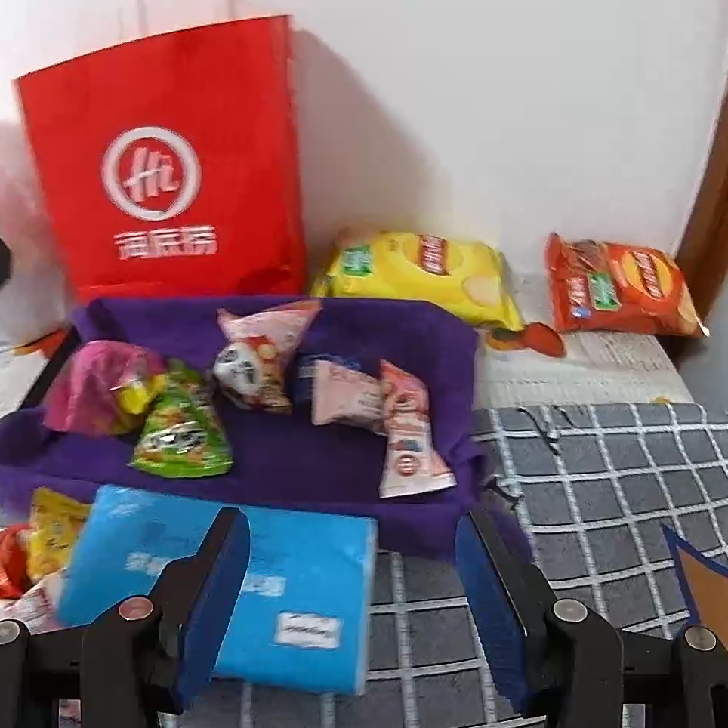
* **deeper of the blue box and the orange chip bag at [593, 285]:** the orange chip bag
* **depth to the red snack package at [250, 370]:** 32.2 cm
